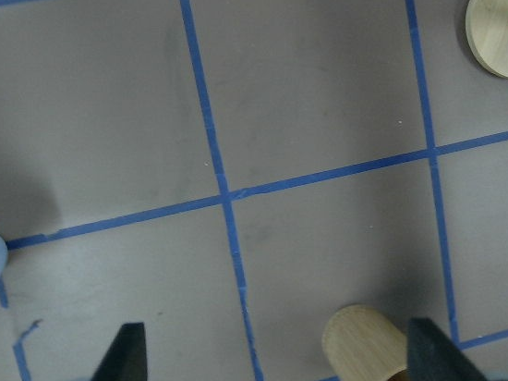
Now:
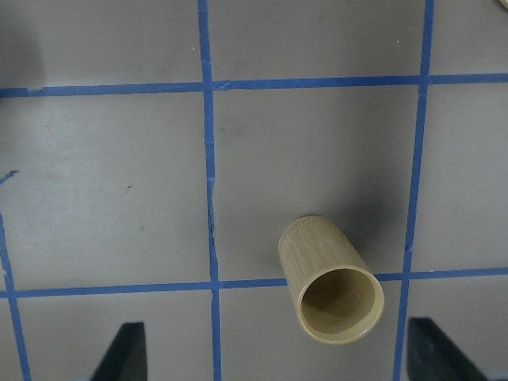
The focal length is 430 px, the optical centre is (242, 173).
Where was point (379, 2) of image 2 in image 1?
[374, 89]
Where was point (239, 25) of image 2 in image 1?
[247, 134]
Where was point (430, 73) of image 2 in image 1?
[437, 145]
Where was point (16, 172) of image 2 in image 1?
[40, 321]
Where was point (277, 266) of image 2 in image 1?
[326, 365]
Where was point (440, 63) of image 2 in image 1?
[443, 134]
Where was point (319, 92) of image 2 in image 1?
[334, 182]
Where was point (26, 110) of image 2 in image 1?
[44, 256]
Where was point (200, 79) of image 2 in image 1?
[217, 192]
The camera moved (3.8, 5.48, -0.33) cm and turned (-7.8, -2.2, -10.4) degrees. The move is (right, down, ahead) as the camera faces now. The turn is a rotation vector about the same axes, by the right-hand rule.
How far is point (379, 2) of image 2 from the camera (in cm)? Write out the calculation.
Match in image 1: (374, 89)
Lens distortion: small
Corrected for the turn = (374, 89) rotated by (7.8, 2.2, 10.4) degrees = (416, 53)
Shift in y = 53 - 2 = 51 px
Pixels from centre = 53 - 173 = -120 px
Depth = (focal length × move down - pixels from centre × move ahead) / shift = (430 × 5.48 - (-120) × (-0.33)) / 51 = (2356.4 - 39.6) / 51 = 2316.8 / 51 = 45.4 cm
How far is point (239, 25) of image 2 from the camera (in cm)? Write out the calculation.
Match in image 1: (247, 134)
Lens distortion: small
Corrected for the turn = (247, 134) rotated by (7.8, 2.2, 10.4) degrees = (276, 77)
Shift in y = 77 - 25 = 52 px
Pixels from centre = 77 - 173 = -96 px
Depth = (focal length × move down - pixels from centre × move ahead) / shift = (430 × 5.48 - (-96) × (-0.33)) / 52 = (2356.4 - 31.68) / 52 = 2324.72 / 52 = 44.7 cm
